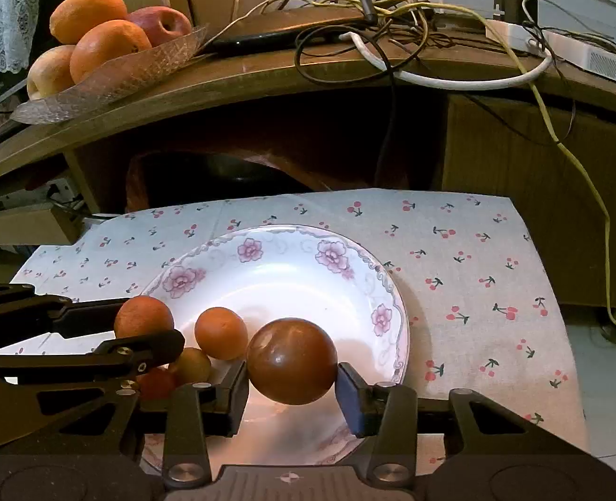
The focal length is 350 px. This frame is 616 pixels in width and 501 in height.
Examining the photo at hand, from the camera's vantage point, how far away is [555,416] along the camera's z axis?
148 millimetres

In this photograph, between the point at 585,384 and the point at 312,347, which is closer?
the point at 312,347

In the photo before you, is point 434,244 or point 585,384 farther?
point 585,384

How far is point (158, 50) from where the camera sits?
0.834 feet

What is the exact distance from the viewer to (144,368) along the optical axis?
0.142m

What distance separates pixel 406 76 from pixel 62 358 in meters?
0.270

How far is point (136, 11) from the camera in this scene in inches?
11.34

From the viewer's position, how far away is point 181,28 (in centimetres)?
31.3

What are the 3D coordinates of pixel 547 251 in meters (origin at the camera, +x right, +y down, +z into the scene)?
(0.262, -0.005, 0.318)

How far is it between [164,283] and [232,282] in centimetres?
5.1

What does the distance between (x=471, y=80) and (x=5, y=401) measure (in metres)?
0.333

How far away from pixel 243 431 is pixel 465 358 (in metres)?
0.138

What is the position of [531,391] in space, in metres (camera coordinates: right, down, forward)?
(0.133, 0.079, 0.163)

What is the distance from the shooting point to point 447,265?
24.5cm

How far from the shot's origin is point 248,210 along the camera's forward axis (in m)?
0.335

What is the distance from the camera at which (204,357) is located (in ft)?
0.639

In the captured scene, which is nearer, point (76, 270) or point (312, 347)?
point (312, 347)

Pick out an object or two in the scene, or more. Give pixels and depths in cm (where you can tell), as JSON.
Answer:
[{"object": "glass dish", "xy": [110, 82]}, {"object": "small pale yellowish fruit", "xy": [193, 366], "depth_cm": 18.5}, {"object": "curved wooden shelf", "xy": [242, 80], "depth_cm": 26.1}, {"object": "cherry-print cloth", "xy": [478, 273], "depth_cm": 23.5}, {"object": "dark red-brown round fruit", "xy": [291, 361], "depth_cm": 12.5}]
